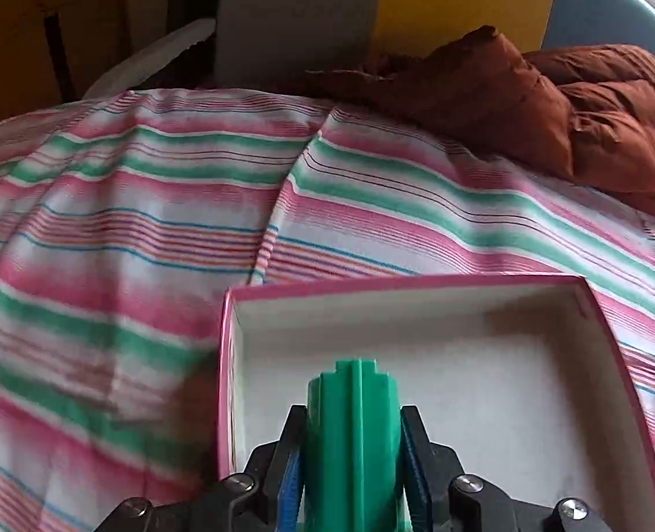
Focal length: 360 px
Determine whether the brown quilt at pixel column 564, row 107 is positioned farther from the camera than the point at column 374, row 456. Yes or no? Yes
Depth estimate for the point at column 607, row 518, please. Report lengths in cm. 10.0 cm
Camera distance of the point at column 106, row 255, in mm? 189 mm
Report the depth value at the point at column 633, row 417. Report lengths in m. 0.114 m
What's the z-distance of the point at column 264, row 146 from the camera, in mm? 263 mm
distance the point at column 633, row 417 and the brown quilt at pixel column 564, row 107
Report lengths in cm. 28.3 cm
